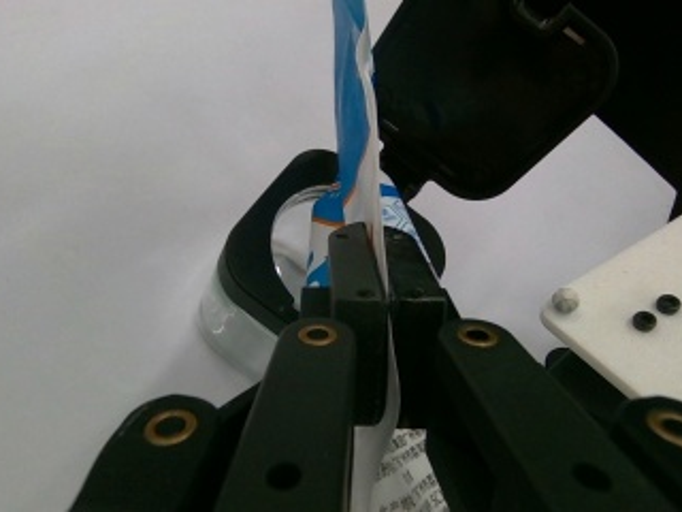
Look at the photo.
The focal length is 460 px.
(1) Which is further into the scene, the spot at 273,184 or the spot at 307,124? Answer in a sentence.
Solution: Of the pair the spot at 273,184 and the spot at 307,124, the one farther out is the spot at 307,124.
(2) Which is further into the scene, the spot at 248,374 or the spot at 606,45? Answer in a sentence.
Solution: Of the pair the spot at 248,374 and the spot at 606,45, the one farther out is the spot at 248,374.
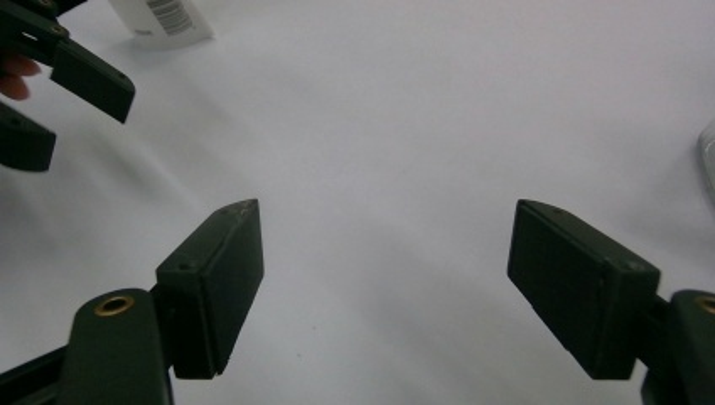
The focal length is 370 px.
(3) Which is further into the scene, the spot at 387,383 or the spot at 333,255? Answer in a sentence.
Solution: Of the pair the spot at 387,383 and the spot at 333,255, the one farther out is the spot at 333,255.
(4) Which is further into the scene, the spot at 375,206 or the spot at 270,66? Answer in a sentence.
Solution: Of the pair the spot at 375,206 and the spot at 270,66, the one farther out is the spot at 270,66.
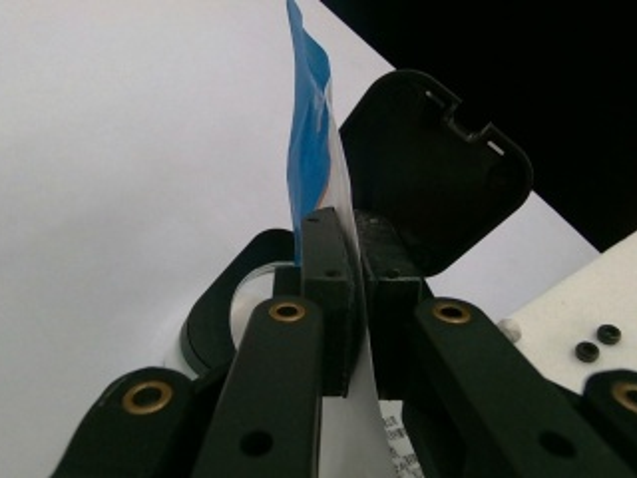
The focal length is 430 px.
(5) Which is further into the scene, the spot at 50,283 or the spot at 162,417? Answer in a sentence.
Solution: Of the pair the spot at 50,283 and the spot at 162,417, the one farther out is the spot at 50,283.
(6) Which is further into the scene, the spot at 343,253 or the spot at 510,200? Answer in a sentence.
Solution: Of the pair the spot at 343,253 and the spot at 510,200, the one farther out is the spot at 510,200.
